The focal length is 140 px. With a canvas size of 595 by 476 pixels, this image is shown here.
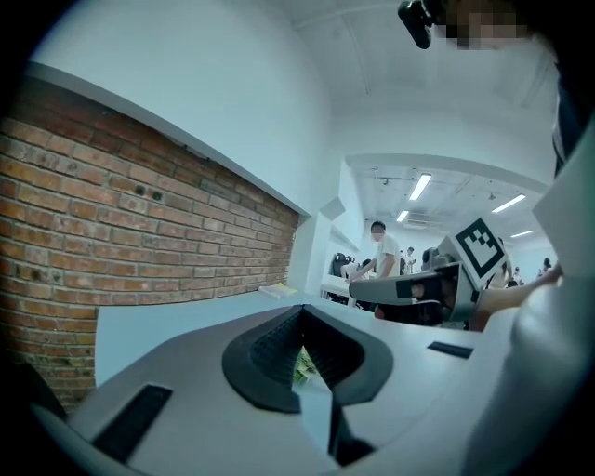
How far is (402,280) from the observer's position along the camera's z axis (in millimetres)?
129

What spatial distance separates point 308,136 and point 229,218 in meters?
0.94

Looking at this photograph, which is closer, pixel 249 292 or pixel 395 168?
pixel 249 292

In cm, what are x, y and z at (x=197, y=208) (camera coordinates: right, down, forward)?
(-46.5, -12.5, 55.4)

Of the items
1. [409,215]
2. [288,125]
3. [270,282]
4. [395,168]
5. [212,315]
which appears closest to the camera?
[212,315]

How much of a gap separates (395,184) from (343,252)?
2200 millimetres

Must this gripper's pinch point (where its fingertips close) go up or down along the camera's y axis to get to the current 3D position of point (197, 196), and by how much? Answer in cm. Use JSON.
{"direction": "up", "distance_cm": 23.2}

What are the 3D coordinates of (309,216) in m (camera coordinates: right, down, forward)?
(0.087, -0.183, 1.283)

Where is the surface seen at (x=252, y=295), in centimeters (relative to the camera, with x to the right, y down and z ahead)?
(-30.7, 38.6, 84.9)

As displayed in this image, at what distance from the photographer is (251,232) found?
33.93 inches

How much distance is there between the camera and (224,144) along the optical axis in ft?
1.58

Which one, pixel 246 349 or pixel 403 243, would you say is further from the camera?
pixel 403 243

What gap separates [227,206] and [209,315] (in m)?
0.54

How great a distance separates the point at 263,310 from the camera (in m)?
0.68

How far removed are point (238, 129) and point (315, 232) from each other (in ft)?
3.15

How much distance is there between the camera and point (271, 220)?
101.8 centimetres

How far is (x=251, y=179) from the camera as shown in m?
0.71

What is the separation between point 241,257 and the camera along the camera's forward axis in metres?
0.81

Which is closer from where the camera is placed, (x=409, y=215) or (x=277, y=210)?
(x=277, y=210)

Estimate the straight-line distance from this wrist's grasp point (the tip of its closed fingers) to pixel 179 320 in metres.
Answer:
0.60

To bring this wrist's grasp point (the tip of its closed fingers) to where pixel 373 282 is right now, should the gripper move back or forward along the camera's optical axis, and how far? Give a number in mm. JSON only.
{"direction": "forward", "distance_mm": 40}

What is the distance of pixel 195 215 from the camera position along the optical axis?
550mm

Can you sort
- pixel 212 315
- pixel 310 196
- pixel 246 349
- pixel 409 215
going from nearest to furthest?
pixel 246 349 < pixel 212 315 < pixel 310 196 < pixel 409 215

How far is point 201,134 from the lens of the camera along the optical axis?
389 mm

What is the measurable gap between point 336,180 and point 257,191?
73.3 centimetres

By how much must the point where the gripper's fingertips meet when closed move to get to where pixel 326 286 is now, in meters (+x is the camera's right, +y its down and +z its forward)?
(0.307, 0.539, 1.454)

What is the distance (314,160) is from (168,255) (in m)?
1.27
